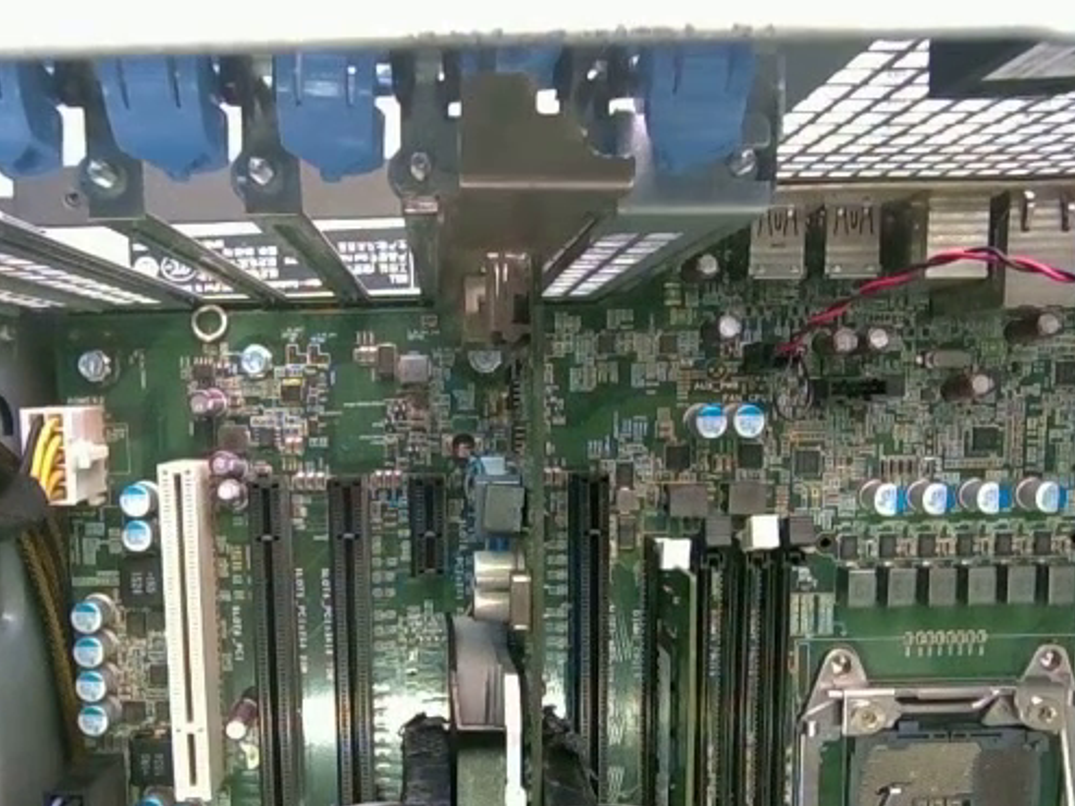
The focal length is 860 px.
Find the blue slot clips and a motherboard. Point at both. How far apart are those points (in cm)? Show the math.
Blue slot clips: pixel (331, 114), depth ≈ 9.6 cm
Motherboard: pixel (965, 406), depth ≈ 21.8 cm
Gap across the image ≈ 14.9 cm
Depth gap = 21.8 - 9.6 = 12.2 cm
Total distance = sqrt(gap across the image^2 + depth gap^2) = sqrt(14.9^2 + 12.2^2) = 19.3 cm
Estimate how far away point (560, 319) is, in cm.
21.7
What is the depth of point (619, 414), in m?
0.219
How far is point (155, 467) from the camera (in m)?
0.220
